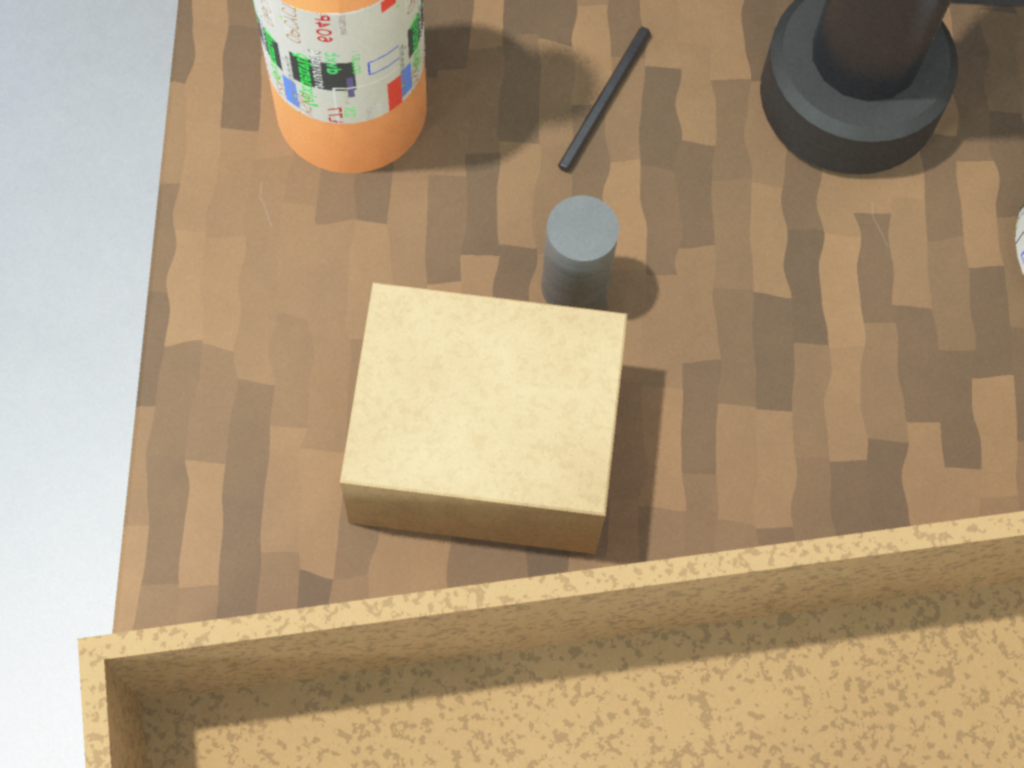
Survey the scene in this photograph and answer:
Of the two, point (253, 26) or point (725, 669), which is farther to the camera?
point (253, 26)

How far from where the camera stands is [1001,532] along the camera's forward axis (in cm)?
58.4

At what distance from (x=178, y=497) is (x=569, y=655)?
6.06 inches

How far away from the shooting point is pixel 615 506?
26.08 inches

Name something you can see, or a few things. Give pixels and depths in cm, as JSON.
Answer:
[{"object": "cylinder", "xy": [579, 253], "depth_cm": 64.2}, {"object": "box", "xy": [484, 418], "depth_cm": 62.0}]

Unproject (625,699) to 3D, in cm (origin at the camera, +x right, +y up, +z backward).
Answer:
(4.0, -11.1, -63.4)

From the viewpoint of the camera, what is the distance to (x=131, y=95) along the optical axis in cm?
168.9

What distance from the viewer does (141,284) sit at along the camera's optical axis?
1622mm

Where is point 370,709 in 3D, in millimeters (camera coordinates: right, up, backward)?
(-50, -114, -631)

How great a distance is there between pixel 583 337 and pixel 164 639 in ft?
0.58

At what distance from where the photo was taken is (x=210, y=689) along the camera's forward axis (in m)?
0.63

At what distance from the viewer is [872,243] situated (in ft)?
2.31

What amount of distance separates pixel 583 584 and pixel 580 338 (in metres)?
0.10

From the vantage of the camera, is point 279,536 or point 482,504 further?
point 279,536

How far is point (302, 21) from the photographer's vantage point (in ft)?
1.99

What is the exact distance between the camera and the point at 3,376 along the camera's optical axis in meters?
1.59

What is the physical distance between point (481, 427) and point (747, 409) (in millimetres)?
115

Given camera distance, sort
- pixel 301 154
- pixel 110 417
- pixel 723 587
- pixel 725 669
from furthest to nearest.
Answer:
pixel 110 417, pixel 301 154, pixel 725 669, pixel 723 587
